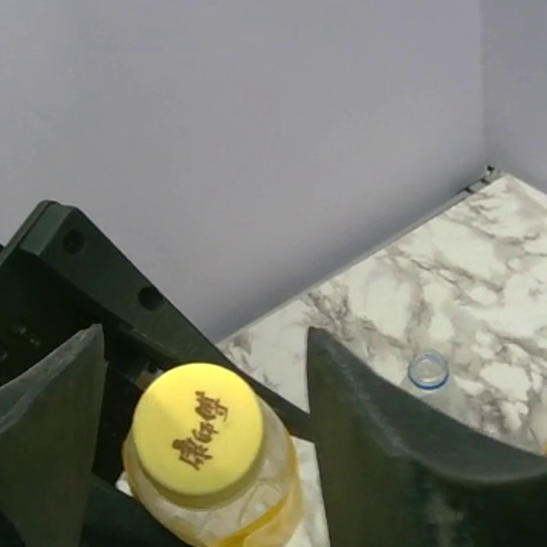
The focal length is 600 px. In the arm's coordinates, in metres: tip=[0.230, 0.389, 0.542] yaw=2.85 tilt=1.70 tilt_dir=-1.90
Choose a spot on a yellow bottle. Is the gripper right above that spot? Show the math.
Yellow bottle: at (210, 454)
Going straight down, the gripper lands: below the image
Error right in the image ≈ -0.009 m
Error up in the image ≈ -0.013 m (measured in the arm's xy plane; from this camera angle, the point appears above the landing spot)
Image right, in the arm's axes = (cos(yaw), sin(yaw)) = (cos(2.85), sin(2.85)) = (-0.958, 0.287)
Image up, in the arm's axes = (-sin(yaw), cos(yaw)) = (-0.287, -0.958)
Move = error right × image right + error up × image up = -0.009 × (-0.958, 0.287) + (-0.013) × (-0.287, -0.958) = (0.012, 0.010) m
Target = tip + move = (0.230, 0.389) + (0.012, 0.010) = (0.242, 0.399) m
Length of the move = √(0.012² + 0.010²) = 0.016 m
Lined up (within 0.02 m)? 0.016 < 0.02, so yes
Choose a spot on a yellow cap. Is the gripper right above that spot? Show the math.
Yellow cap: at (199, 424)
Going straight down, the gripper lands: below the image
Error right in the image ≈ -0.010 m
Error up in the image ≈ -0.006 m (measured in the arm's xy plane; from this camera angle, the point appears above the landing spot)
Image right, in the arm's axes = (cos(yaw), sin(yaw)) = (cos(2.85), sin(2.85)) = (-0.958, 0.287)
Image up, in the arm's axes = (-sin(yaw), cos(yaw)) = (-0.287, -0.958)
Move = error right × image right + error up × image up = -0.010 × (-0.958, 0.287) + (-0.006) × (-0.287, -0.958) = (0.011, 0.003) m
Target = tip + move = (0.230, 0.389) + (0.011, 0.003) = (0.241, 0.392) m
Length of the move = √(0.011² + 0.003²) = 0.011 m
Lined up (within 0.02 m)? 0.011 < 0.02, so yes
